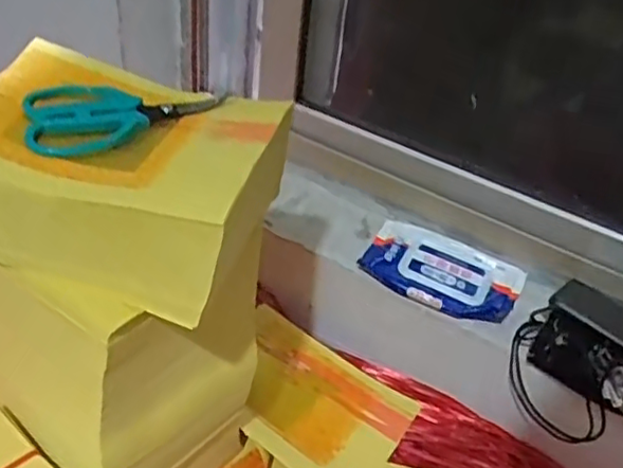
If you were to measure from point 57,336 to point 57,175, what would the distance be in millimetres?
119

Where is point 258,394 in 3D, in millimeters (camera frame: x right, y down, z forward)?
(-58, 177, 738)

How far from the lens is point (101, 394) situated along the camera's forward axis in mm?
481

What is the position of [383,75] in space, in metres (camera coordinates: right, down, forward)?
(0.124, -0.273, 1.153)

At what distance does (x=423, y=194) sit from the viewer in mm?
783

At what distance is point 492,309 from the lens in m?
0.703

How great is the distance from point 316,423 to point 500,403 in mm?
196

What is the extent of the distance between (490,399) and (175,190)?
0.440 m

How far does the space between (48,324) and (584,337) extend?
18.57 inches

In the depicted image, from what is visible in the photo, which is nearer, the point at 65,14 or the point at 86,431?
the point at 86,431

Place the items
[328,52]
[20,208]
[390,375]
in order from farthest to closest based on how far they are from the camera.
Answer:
1. [328,52]
2. [390,375]
3. [20,208]

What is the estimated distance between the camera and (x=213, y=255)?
0.431 m

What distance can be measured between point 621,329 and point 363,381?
282 millimetres

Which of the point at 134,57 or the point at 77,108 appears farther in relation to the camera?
the point at 134,57

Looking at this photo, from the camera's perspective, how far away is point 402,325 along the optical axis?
732 mm

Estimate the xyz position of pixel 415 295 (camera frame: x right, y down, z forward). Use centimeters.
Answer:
(11.2, 6.7, 72.0)

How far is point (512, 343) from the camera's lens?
679 millimetres

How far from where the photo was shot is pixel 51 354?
0.509 m

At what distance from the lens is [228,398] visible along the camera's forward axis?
60.3 centimetres

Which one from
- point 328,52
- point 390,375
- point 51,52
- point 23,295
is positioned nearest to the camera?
point 23,295

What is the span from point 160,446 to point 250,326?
0.405 feet

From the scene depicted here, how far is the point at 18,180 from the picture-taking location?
0.443m
